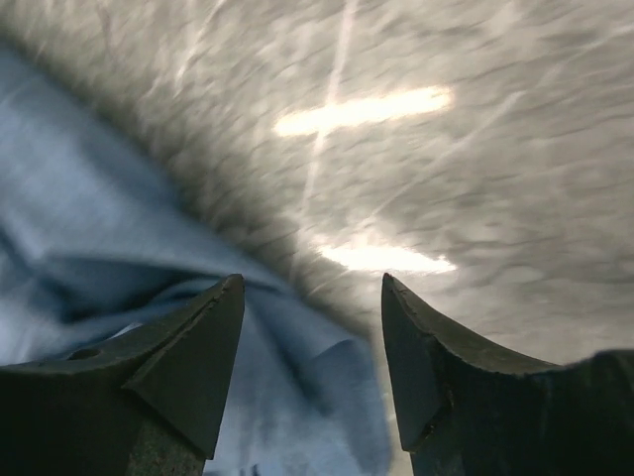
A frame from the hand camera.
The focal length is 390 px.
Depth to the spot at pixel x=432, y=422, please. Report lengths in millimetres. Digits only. 76
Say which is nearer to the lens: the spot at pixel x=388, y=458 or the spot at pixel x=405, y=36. spot at pixel x=405, y=36
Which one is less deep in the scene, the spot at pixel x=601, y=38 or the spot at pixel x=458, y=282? spot at pixel x=601, y=38
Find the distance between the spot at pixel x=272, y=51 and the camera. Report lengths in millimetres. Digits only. 207
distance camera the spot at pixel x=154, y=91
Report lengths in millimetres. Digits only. 258
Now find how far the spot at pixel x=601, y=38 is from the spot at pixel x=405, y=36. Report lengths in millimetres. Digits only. 74
